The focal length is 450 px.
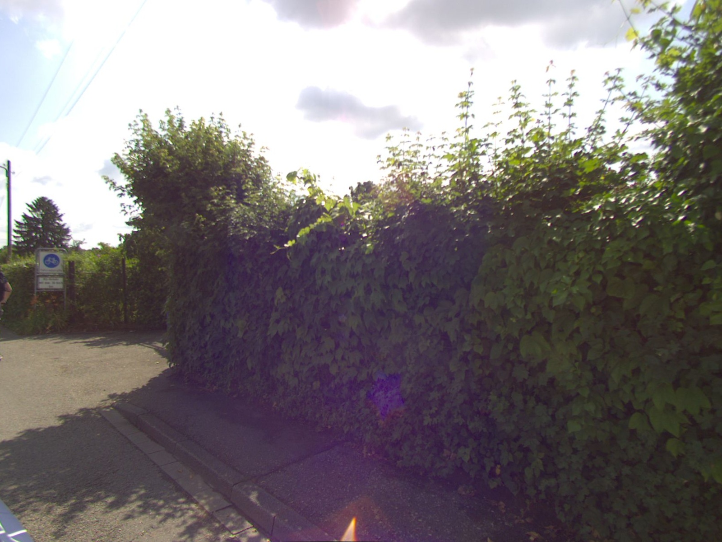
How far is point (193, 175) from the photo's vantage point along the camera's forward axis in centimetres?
541

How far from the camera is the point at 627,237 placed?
2112 mm

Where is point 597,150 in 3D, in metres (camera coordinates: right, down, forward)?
(1.30, -0.65, 2.55)

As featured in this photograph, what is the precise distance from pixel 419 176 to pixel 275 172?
196 centimetres

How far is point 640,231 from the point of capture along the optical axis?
2.07m

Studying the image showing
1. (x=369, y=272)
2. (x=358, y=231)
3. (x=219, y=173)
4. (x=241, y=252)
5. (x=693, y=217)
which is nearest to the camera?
(x=693, y=217)

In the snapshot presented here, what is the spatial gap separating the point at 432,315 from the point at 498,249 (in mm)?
678

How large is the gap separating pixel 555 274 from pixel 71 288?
12739 millimetres

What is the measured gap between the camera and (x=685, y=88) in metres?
2.27

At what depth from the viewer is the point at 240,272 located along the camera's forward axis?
4.90 metres

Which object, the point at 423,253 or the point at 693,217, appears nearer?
the point at 693,217

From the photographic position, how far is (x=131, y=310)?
1117cm

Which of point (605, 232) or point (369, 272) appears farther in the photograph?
point (369, 272)

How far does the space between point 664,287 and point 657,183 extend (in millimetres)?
474

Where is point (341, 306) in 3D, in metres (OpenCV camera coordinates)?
(-0.16, 0.28, 3.68)

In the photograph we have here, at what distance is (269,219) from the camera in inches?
180

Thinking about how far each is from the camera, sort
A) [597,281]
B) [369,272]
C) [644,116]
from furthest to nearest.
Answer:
[369,272], [644,116], [597,281]

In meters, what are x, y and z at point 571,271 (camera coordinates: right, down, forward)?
(1.06, 0.00, 2.33)

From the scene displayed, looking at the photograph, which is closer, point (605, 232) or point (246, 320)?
point (605, 232)

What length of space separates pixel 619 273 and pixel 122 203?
564cm

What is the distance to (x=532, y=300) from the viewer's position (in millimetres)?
2410

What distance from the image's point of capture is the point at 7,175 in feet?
75.3

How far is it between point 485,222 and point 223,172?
3.70 meters
